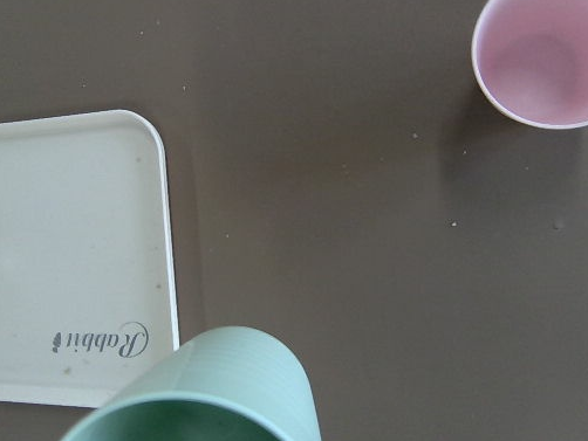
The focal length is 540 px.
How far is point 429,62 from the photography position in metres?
0.337

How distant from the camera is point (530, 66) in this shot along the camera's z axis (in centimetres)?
32.1

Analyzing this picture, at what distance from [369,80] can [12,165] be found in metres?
0.288

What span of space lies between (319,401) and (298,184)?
0.149m

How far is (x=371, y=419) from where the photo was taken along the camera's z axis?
367 millimetres

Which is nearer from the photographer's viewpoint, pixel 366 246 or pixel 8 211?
pixel 366 246

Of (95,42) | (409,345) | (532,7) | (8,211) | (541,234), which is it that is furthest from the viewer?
(8,211)

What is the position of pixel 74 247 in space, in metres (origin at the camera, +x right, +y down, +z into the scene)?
(-0.170, 0.021, 0.415)

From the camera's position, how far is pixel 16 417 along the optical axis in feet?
1.461

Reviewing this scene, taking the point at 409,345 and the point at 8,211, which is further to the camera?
the point at 8,211

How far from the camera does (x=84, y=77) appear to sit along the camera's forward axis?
402 mm

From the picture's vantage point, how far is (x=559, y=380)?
13.17 inches

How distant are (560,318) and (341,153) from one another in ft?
0.544

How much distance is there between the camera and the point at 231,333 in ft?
0.666

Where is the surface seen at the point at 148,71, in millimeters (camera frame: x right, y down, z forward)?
(-106, -108, 387)

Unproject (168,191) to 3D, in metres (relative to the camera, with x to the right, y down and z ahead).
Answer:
(-0.092, -0.021, 0.391)

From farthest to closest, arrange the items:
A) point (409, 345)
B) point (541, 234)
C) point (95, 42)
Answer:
1. point (95, 42)
2. point (409, 345)
3. point (541, 234)

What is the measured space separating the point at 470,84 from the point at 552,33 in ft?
0.169

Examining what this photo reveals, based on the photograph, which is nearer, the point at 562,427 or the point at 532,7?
the point at 532,7

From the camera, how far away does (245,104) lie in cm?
37.0

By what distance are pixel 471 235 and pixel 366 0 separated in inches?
6.43

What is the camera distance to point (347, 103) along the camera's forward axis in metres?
0.352

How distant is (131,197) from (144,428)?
0.755ft
